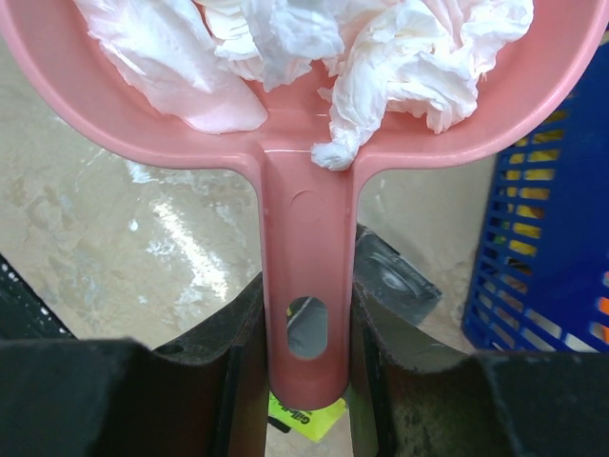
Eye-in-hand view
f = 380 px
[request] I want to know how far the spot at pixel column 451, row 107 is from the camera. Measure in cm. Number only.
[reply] 10.0
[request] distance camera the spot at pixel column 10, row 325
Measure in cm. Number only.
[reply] 33.6
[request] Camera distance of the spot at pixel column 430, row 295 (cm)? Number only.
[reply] 33.5
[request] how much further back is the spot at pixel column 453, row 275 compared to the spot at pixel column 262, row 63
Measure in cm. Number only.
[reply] 29.0
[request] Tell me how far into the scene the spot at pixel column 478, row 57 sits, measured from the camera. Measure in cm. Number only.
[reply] 10.3
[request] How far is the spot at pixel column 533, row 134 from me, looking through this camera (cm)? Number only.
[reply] 31.9
